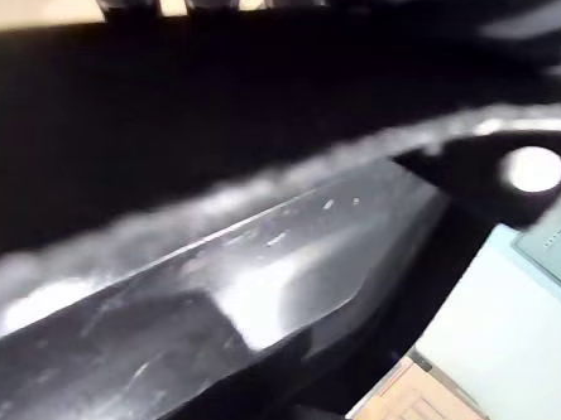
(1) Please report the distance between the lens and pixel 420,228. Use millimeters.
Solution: ~152 millimeters
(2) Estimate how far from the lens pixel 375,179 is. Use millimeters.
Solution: ~115 millimeters
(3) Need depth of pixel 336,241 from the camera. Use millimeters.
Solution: ~121 millimeters
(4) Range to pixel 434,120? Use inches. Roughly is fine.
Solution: ~3 inches
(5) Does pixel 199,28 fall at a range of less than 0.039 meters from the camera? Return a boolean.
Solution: False
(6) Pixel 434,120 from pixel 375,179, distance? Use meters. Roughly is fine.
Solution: ~0.05 meters
